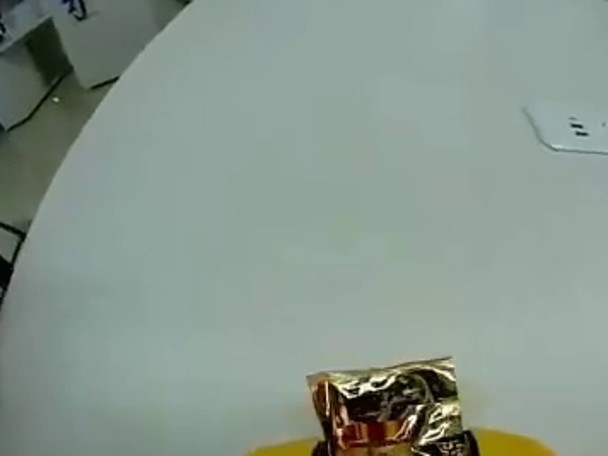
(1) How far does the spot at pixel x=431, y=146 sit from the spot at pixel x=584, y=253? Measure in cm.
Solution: 12.3
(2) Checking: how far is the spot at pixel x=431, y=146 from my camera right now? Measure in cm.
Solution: 23.1
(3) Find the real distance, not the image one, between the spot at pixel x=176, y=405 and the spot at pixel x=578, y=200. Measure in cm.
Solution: 26.8
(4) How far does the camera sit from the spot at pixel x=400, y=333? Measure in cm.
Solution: 16.0
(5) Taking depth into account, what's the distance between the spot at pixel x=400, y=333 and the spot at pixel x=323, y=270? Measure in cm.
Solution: 5.2
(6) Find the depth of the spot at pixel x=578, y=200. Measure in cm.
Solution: 18.5
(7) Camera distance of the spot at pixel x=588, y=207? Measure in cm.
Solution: 18.0
